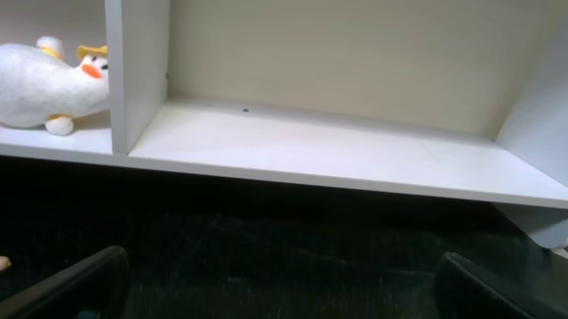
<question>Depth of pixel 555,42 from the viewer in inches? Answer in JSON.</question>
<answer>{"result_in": 18.0}</answer>
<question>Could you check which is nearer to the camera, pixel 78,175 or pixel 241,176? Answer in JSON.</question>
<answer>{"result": "pixel 241,176"}</answer>
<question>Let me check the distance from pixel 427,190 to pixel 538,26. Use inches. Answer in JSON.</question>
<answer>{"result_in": 13.6}</answer>
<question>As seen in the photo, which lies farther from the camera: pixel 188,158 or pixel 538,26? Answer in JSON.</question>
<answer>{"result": "pixel 538,26"}</answer>
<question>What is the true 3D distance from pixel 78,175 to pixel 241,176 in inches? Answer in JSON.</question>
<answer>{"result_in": 9.7}</answer>
